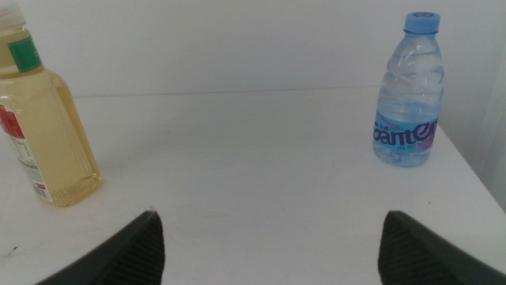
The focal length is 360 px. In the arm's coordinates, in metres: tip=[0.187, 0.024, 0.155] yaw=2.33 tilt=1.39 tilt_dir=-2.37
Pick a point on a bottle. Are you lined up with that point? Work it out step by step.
Bottle: pixel (409, 96)
Going straight down, the gripper lands: below the picture
Error right in the picture ≈ 0.150 m
Error up in the picture ≈ 0.255 m
Picture right, in the arm's axes = (cos(yaw), sin(yaw)) = (cos(2.33), sin(2.33)) = (-0.688, 0.725)
Picture up, in the arm's axes = (-sin(yaw), cos(yaw)) = (-0.725, -0.688)
Move = error right · picture right + error up · picture up = 0.150 · (-0.688, 0.725) + 0.255 · (-0.725, -0.688) = (-0.288, -0.067) m
Target = tip + move = (0.187, 0.024) + (-0.288, -0.067) = (-0.101, -0.043) m
Distance to move = √((-0.288)² + (-0.067)²) = 0.296 m
Lined up (within 0.02 m)? 0.296 ≥ 0.02, so no
